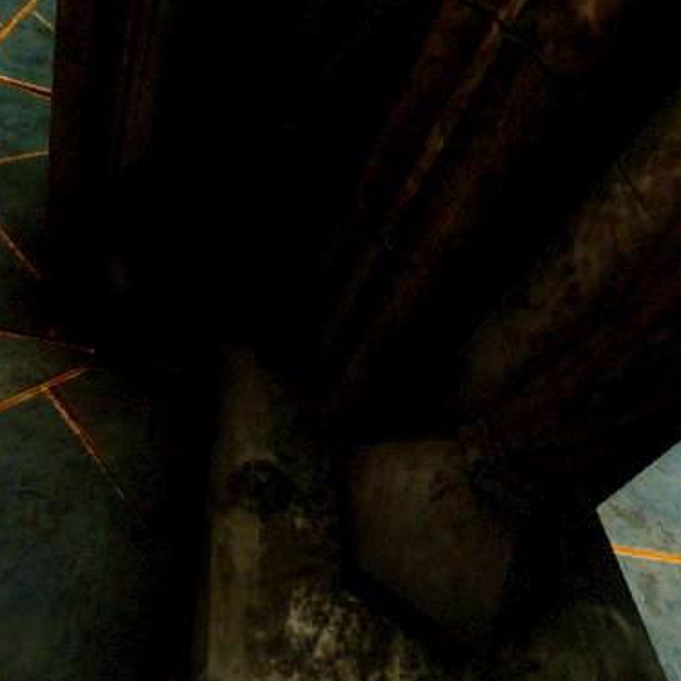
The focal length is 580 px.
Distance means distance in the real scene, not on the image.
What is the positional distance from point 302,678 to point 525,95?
2.36 feet

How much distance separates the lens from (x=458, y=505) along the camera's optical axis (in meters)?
0.78

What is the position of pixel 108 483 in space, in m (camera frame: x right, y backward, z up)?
(-0.45, -1.08, -0.27)

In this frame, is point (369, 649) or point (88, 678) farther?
point (88, 678)

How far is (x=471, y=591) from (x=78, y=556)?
0.65 m

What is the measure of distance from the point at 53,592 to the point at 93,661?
0.13 m

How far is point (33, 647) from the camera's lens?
2.87ft

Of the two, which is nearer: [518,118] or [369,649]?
[518,118]

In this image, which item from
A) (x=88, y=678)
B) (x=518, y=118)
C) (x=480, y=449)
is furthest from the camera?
(x=88, y=678)

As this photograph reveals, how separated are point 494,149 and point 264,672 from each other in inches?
26.4

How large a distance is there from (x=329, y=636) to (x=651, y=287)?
58 centimetres

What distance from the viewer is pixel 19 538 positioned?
0.96 metres

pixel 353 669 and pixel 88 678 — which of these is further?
pixel 88 678

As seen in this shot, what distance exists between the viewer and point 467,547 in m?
0.78

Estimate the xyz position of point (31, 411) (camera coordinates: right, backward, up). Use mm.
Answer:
(-625, -1110, -141)

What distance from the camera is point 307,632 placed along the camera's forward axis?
0.78m

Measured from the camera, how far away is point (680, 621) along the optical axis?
2.24 m

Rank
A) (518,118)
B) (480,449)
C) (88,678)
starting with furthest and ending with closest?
(88,678), (480,449), (518,118)

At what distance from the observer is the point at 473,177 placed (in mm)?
658

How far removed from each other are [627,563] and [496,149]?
7.04ft

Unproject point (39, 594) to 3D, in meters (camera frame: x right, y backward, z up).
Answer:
(-0.50, -0.92, -0.42)

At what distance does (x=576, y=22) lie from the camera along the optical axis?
0.54 meters

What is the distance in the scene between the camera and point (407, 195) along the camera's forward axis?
78 cm
